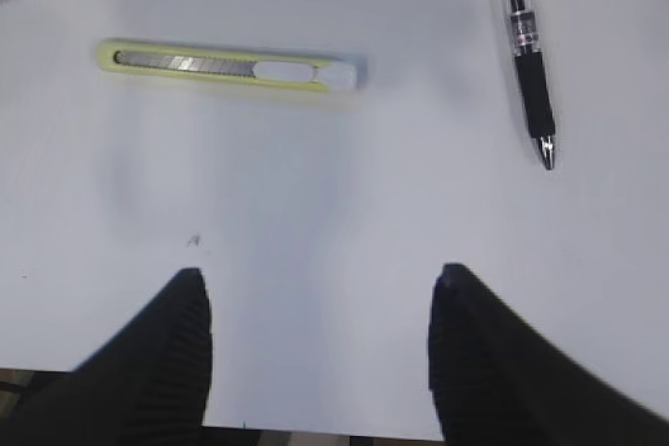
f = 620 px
| the black pen at (x=520, y=13) left-right relation to gripper | right |
| range to the flat yellow utility knife at (x=231, y=70) from gripper tips | 8 inches |
| the black pen at (x=520, y=13) offset from the fingertips along pointing direction | 7 inches |
